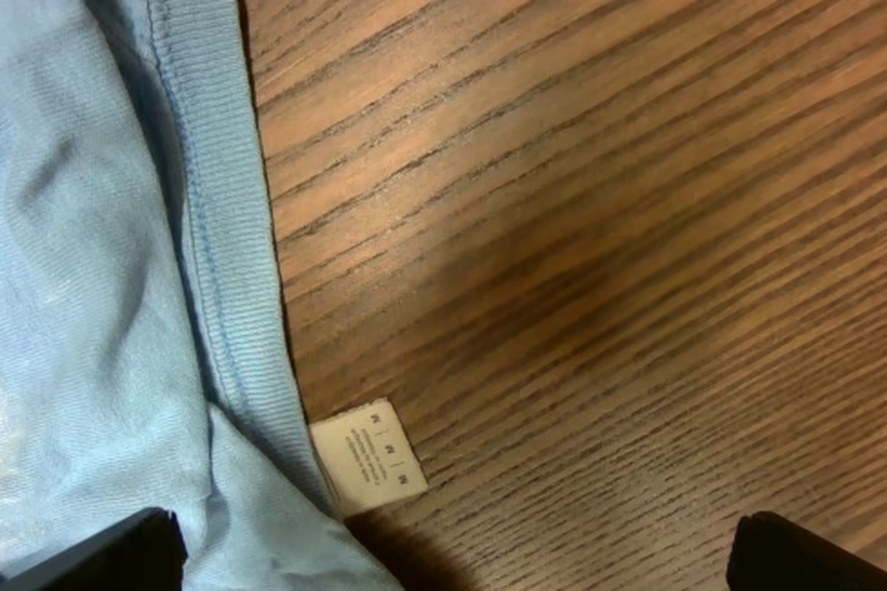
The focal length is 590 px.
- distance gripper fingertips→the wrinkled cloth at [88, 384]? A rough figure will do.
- About 9 centimeters.
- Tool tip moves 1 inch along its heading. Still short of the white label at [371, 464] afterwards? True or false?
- true
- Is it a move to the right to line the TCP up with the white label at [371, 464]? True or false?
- false
